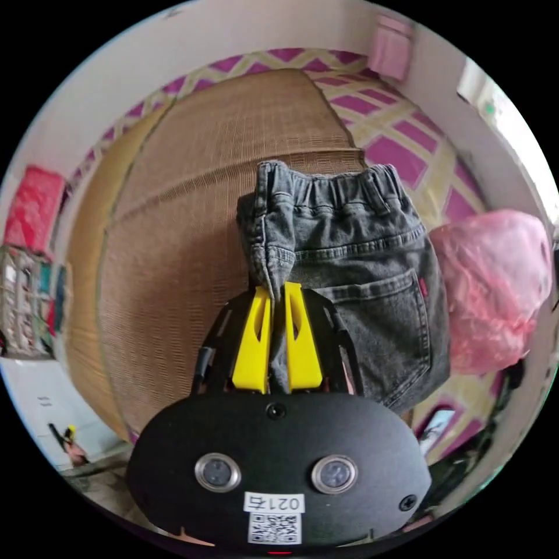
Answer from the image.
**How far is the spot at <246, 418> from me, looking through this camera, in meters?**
0.043m

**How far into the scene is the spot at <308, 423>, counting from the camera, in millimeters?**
42mm

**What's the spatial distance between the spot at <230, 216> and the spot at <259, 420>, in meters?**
0.300m

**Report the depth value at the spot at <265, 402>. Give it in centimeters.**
4.8cm

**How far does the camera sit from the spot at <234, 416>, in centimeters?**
4.3cm

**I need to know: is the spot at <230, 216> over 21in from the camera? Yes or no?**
No

